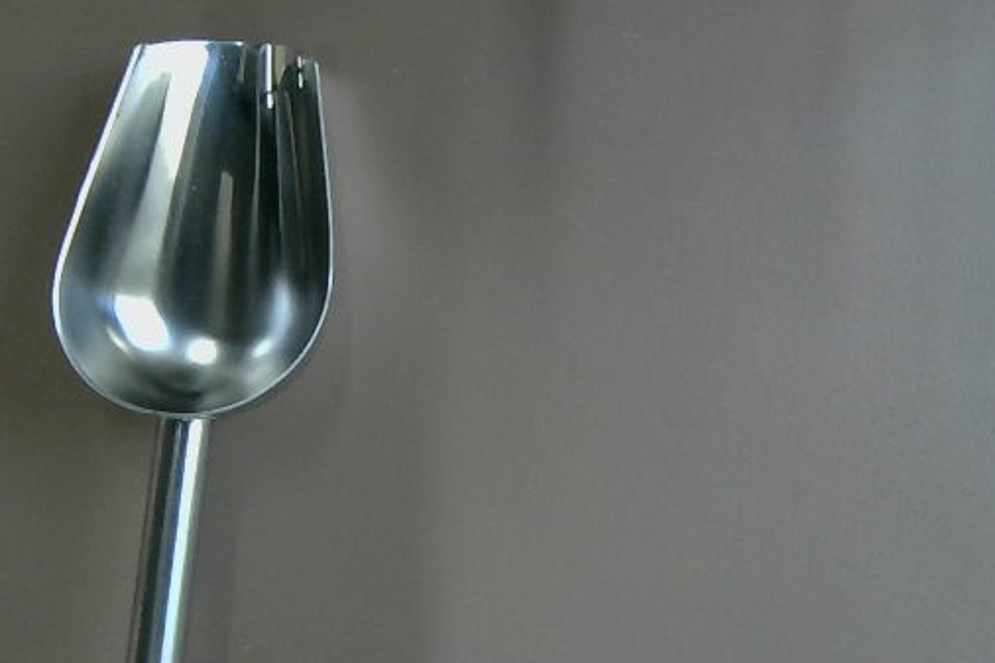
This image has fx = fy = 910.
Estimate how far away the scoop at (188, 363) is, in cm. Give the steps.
Actual size ≈ 7.7 cm
Opposite edges: (53, 318), (269, 390)
Size in pixels = √((269 - 53)² + (390 - 318)²) = 228 px
Depth = focal length · actual size / size in pixels = 910 · 7.7 / 228 = 30.7 cm
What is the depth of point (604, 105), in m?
0.354
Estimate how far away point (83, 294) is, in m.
0.322
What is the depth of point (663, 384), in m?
0.356
